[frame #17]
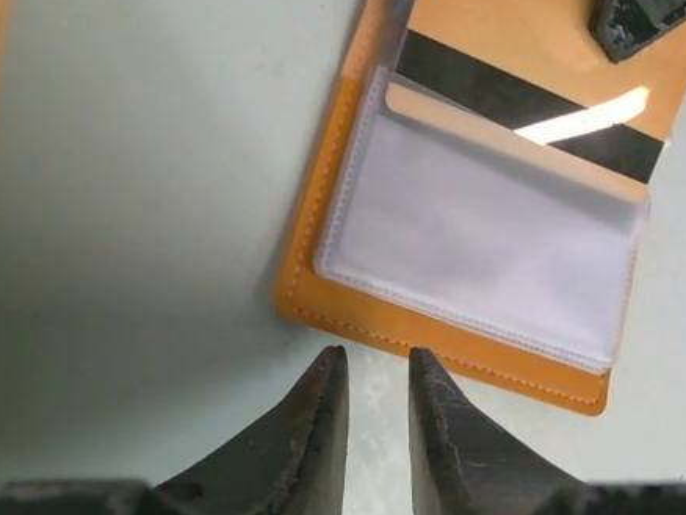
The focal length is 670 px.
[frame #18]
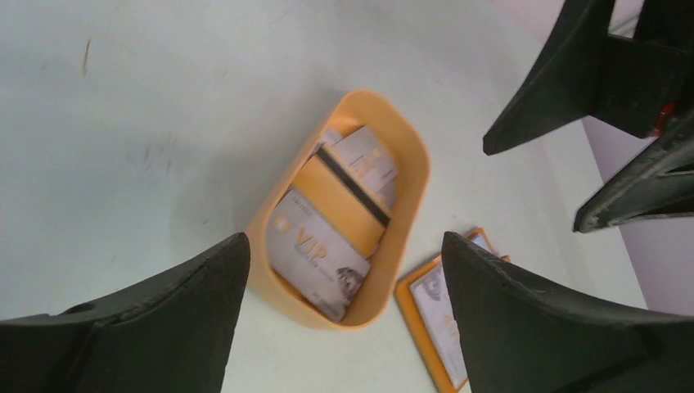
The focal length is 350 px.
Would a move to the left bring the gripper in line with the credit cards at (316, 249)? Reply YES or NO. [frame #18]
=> YES
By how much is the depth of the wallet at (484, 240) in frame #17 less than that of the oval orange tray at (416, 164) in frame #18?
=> 15.0 cm
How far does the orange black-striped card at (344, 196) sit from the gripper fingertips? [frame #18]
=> approximately 13.2 cm
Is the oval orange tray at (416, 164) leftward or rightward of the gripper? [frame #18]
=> right
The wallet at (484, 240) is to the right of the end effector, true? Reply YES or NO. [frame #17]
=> YES
